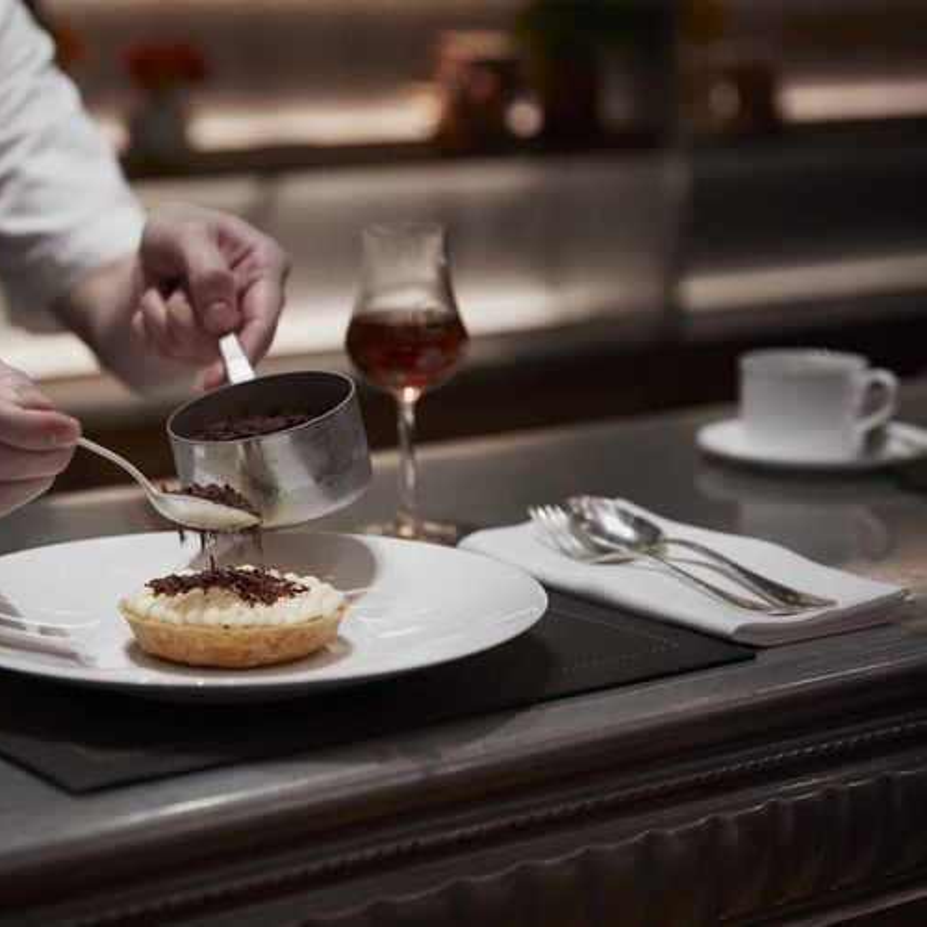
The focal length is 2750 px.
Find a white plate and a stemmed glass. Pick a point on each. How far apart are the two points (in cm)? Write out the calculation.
White plate: pixel (102, 649), depth ≈ 118.5 cm
Stemmed glass: pixel (406, 343), depth ≈ 140.9 cm
Offset across the image ≈ 20.3 cm
Depth offset = 140.9 - 118.5 = 22.4 cm
Total distance = √(offset across the image² + depth offset²) = √(20.3² + 22.4²) = 30.2 cm
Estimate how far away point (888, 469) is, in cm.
155.0
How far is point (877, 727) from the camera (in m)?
1.17
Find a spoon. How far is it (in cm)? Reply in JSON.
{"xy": [156, 495], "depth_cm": 121.9}
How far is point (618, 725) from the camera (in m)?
1.10
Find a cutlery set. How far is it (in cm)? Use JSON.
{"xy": [649, 547], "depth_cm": 131.5}
